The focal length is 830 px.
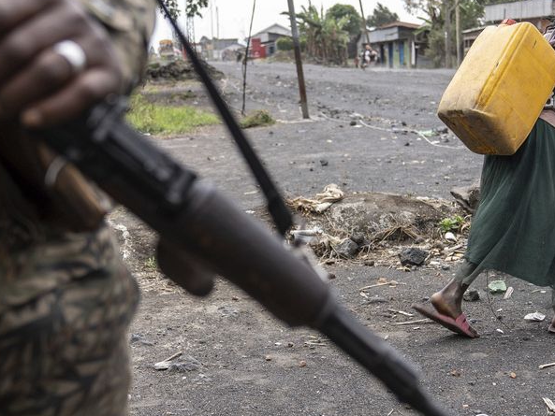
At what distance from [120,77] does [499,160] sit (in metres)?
3.69

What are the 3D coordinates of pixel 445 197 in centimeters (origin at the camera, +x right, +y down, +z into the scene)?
(146, -9, 715)

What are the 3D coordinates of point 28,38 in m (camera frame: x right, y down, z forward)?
(-0.25, -0.17, 0.84)

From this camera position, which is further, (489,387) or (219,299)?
(219,299)

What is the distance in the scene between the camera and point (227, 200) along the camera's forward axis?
1.03 m

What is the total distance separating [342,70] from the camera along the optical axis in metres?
35.7

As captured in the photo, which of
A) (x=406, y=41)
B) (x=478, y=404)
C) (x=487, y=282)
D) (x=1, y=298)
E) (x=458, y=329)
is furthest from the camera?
(x=406, y=41)

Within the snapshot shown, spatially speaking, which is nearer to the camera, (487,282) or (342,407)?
(342,407)

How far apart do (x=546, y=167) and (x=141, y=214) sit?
3.53 meters

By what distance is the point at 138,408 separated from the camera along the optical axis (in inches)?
142

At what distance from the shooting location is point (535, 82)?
4.00m

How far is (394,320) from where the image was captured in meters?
4.60

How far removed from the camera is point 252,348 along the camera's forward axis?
4.26 metres

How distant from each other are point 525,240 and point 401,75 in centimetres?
2508

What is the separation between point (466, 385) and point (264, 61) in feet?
173

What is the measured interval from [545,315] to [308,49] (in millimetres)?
48514

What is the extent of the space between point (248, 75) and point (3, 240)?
33541 millimetres

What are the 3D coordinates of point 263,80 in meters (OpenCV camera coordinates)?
(-0.51, -4.61, 29.98)

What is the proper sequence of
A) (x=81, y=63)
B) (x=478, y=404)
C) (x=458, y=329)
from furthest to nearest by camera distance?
(x=458, y=329) → (x=478, y=404) → (x=81, y=63)

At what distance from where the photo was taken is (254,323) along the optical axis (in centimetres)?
461

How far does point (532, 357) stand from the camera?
396 cm

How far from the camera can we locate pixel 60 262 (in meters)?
1.14

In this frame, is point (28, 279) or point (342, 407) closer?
point (28, 279)
